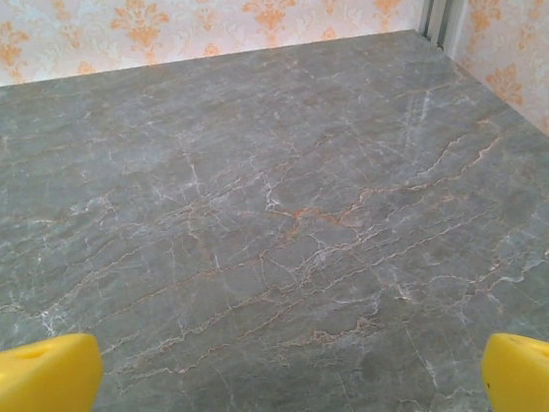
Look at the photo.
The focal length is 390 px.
Depth estimate for the spot at pixel 160,244, please. Answer in centimetres. Round it.
Answer: 24 cm
How far does the spot at pixel 160,244 sit from the spot at pixel 267,378 in centimetres? Round it.
Answer: 11 cm
Check if the spot at pixel 267,378 is closer to camera than the spot at pixel 58,232. Reply YES or NO.
Answer: YES
